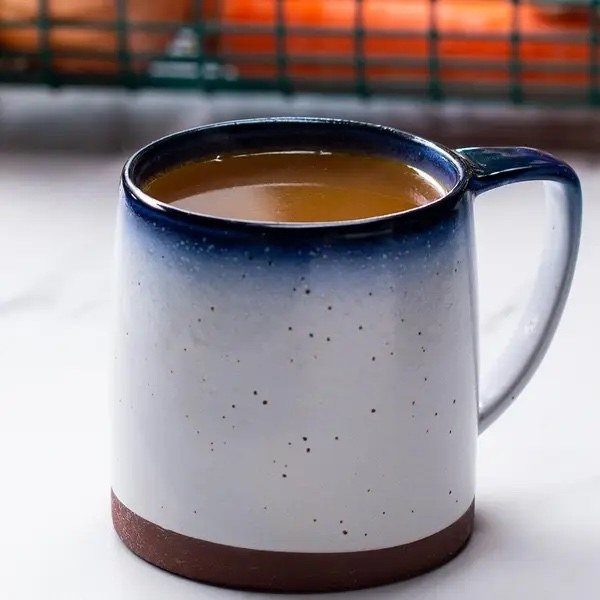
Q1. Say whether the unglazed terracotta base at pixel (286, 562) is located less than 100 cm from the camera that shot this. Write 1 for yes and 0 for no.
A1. 1

